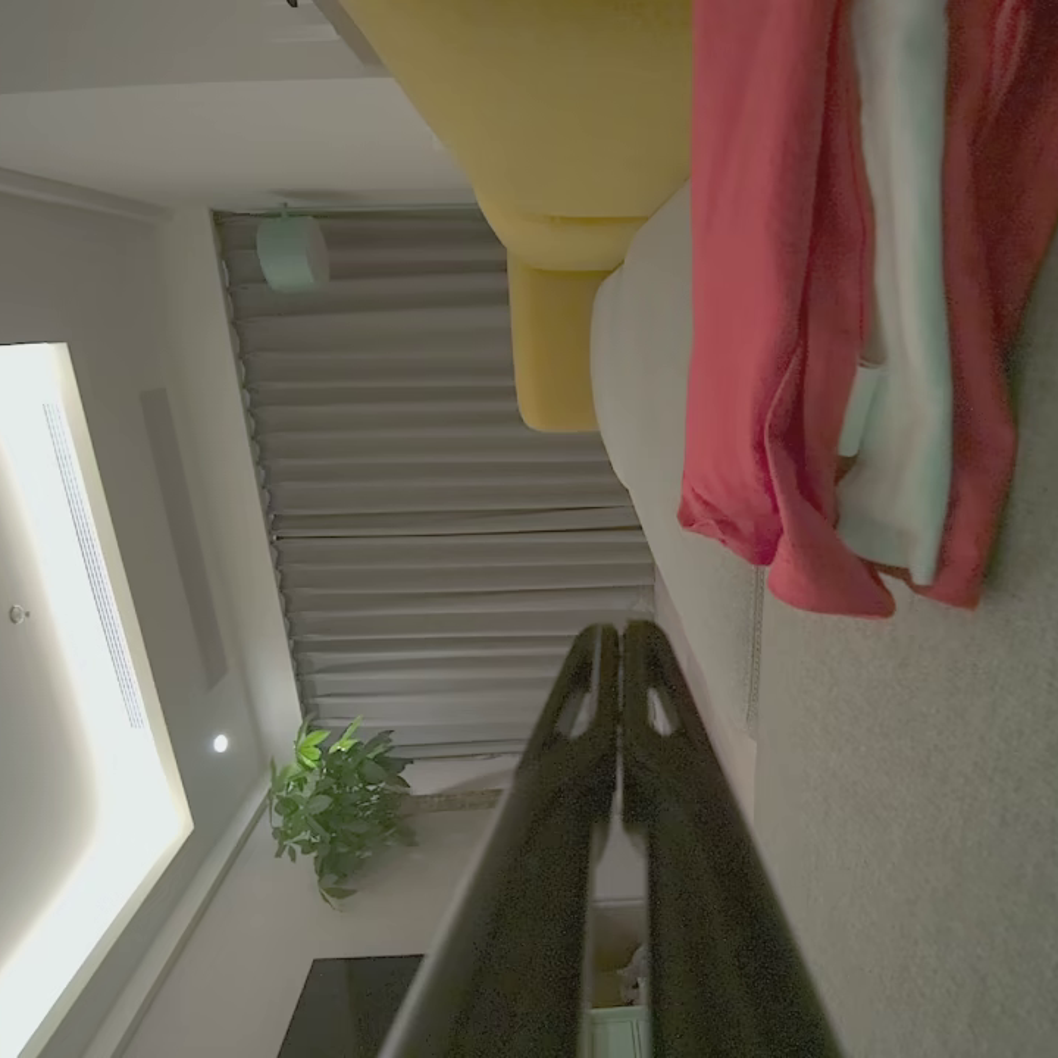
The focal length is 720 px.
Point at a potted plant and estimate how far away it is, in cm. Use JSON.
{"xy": [341, 788], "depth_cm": 338.2}
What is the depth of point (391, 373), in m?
3.528
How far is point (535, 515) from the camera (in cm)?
380.8
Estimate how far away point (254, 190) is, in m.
2.824
